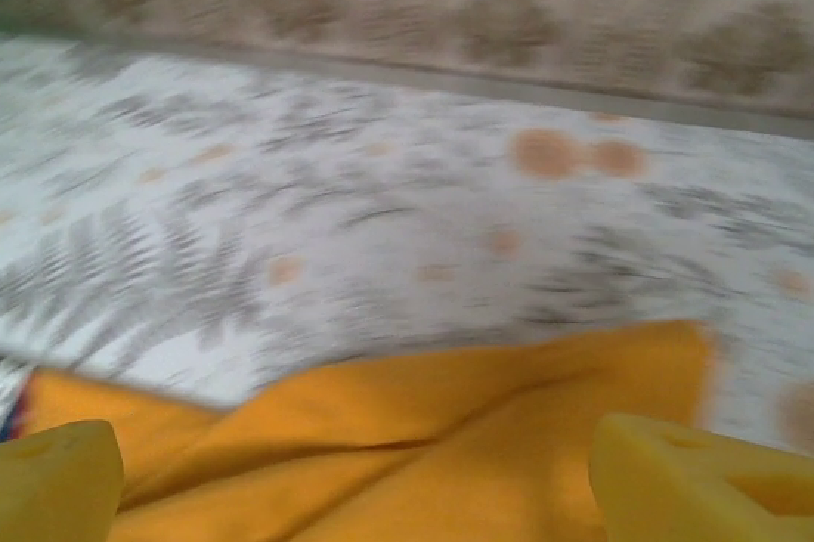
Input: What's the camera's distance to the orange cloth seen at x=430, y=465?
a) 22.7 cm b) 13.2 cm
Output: a) 22.7 cm
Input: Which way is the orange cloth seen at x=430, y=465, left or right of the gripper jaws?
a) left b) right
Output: b) right
